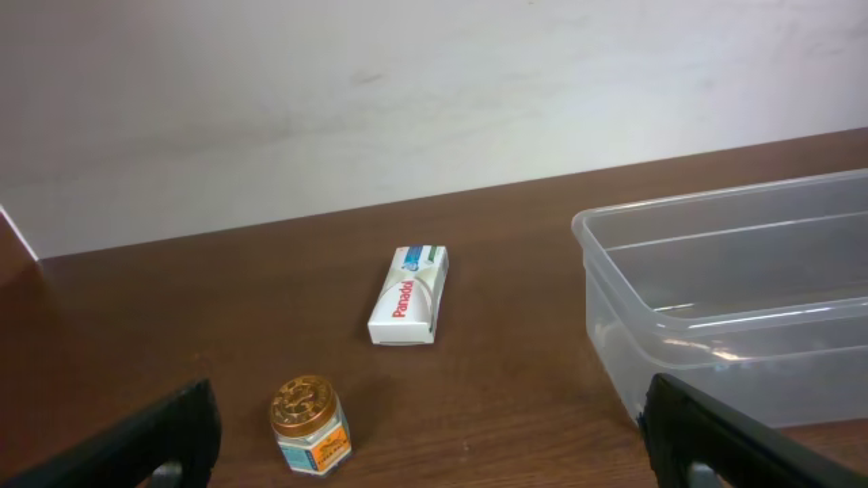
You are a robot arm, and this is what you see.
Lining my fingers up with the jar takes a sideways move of 7.1 cm left.
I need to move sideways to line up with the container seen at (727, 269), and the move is 22.8 cm right.
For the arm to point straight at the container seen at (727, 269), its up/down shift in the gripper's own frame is 9.4 cm down.
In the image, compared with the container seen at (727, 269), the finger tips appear lower.
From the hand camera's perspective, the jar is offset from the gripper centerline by 12.7 cm down.
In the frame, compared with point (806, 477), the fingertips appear higher.
